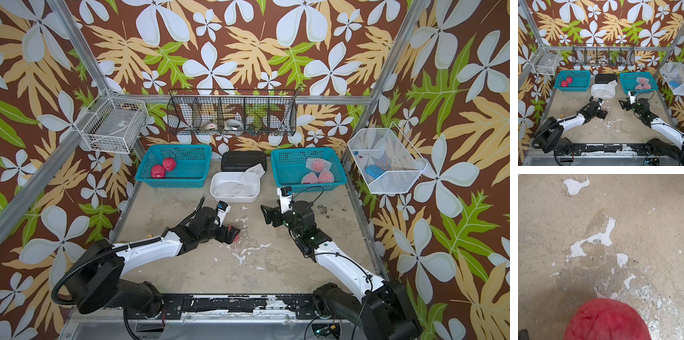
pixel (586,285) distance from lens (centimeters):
17.5
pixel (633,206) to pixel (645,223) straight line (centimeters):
2.6
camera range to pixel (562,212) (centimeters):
18.9
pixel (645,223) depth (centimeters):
20.3
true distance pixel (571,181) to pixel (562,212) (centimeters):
3.9
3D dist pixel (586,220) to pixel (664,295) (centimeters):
11.6
